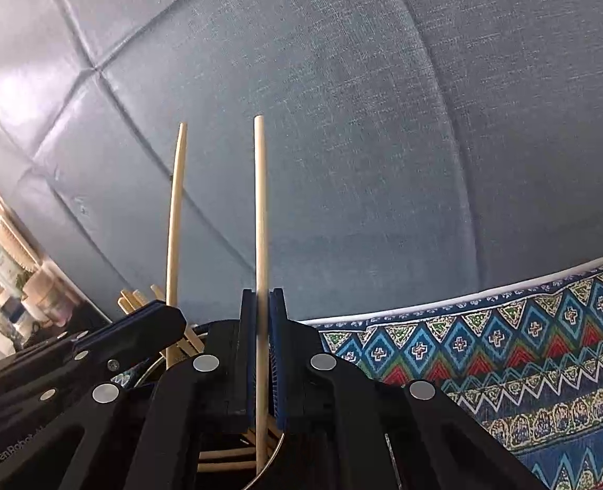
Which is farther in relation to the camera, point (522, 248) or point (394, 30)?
point (522, 248)

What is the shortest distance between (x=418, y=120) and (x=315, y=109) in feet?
0.213

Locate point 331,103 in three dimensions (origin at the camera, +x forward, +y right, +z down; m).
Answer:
(0.183, 0.020, -0.085)

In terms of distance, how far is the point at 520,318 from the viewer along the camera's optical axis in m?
0.237

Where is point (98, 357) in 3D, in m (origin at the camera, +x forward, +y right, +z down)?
(0.119, -0.089, 0.053)

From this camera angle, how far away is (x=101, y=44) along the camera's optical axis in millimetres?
172

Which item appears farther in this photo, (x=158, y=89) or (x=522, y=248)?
(x=522, y=248)

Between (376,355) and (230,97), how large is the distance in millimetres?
250

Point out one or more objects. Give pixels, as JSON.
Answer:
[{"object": "patterned cloth", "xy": [545, 343]}]

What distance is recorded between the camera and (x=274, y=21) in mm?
153

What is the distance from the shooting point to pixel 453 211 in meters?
0.216

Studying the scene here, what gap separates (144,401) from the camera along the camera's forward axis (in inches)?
2.56

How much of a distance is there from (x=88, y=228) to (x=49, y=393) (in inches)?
11.96

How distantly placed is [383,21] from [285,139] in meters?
0.100

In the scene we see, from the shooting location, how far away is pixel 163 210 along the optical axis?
10.97 inches

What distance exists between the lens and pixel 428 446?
0.172ft

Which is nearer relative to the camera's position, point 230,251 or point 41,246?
point 230,251

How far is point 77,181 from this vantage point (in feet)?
0.917
